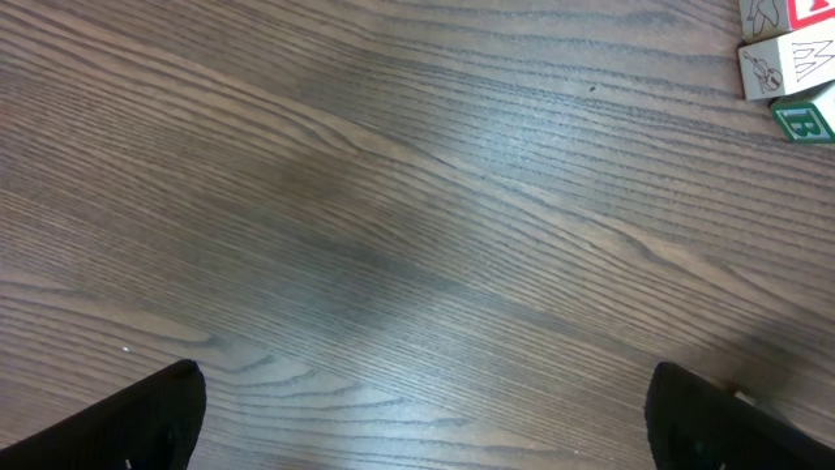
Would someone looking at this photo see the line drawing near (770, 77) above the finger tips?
Yes
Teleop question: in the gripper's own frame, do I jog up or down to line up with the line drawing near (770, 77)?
Up
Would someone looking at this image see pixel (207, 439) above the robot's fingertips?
No
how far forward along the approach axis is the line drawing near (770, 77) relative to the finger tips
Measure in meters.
0.171 meters
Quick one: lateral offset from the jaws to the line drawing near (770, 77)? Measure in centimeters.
Right: 19.0 centimeters
